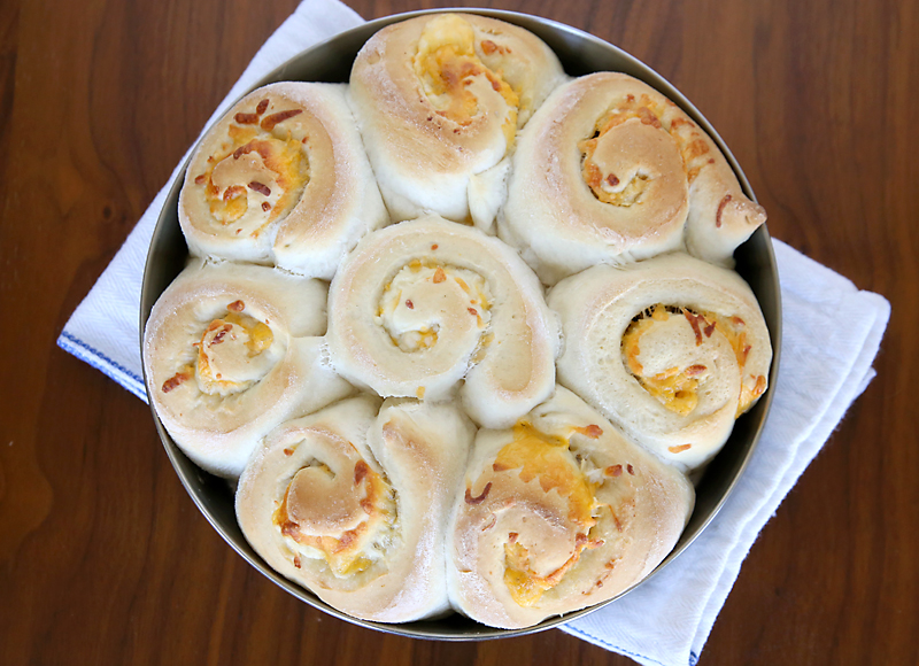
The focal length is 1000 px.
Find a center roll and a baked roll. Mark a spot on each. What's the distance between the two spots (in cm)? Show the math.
Center roll: at (443, 320), depth ≈ 34.9 cm
Baked roll: at (620, 183), depth ≈ 36.6 cm
Gap in the image plane ≈ 8.2 cm
Depth gap = 36.6 − 34.9 = 1.7 cm
Straight-line distance = √(gap in the image plane² + depth gap²) = √(8.2² + 1.7²) = 8.4 cm
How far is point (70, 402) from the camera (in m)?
0.477
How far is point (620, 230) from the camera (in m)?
0.365
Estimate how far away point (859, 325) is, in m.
0.441
